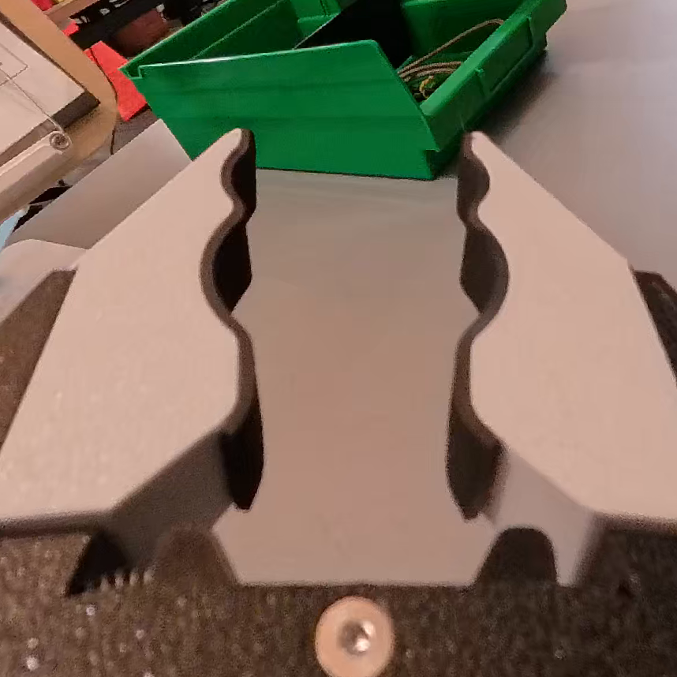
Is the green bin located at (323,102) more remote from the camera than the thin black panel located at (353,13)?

no

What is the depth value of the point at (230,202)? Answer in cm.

10.6 centimetres

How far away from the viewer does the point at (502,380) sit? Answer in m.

0.079 metres

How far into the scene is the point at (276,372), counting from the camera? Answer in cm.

32.2 centimetres

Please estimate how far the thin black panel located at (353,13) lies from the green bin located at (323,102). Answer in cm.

14.9 centimetres

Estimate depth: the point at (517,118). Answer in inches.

16.0 inches

